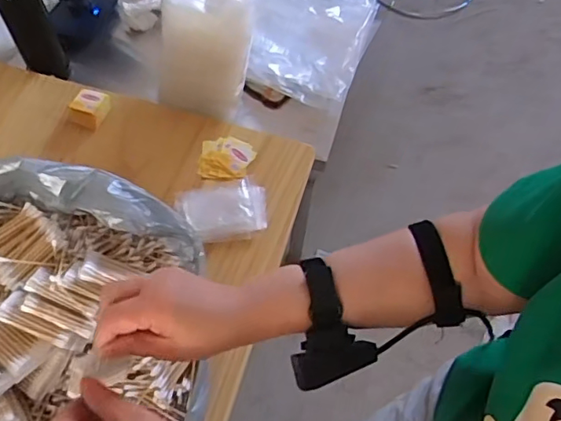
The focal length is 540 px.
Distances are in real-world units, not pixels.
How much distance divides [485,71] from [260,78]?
0.968 metres

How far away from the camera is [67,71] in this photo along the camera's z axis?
95.6cm

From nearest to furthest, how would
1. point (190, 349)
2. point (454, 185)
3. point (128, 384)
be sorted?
point (190, 349)
point (128, 384)
point (454, 185)

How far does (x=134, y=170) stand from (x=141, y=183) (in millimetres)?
22

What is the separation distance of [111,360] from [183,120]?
17.71 inches

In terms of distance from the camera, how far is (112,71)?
1.018 metres

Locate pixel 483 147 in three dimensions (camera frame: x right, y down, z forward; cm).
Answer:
(56.5, -17.6, 150.9)

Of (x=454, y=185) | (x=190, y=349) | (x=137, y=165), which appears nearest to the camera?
(x=190, y=349)

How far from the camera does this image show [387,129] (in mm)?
1512

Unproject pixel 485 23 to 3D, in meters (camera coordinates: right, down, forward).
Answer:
(0.641, -0.587, 1.699)

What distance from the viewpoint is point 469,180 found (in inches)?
56.61

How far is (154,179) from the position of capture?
0.800 metres

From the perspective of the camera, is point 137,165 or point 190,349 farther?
point 137,165

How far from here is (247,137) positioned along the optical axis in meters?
0.811

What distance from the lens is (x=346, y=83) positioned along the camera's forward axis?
0.908 m

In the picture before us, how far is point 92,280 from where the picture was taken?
0.551 metres

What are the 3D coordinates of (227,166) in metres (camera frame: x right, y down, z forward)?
(-0.076, -0.063, 0.778)

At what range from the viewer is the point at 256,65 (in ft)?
3.041

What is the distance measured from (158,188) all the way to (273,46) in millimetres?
332

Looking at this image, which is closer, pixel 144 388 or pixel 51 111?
pixel 144 388

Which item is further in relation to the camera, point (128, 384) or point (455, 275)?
point (128, 384)

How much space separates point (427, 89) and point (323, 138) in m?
0.824

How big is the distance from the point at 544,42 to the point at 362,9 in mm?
931
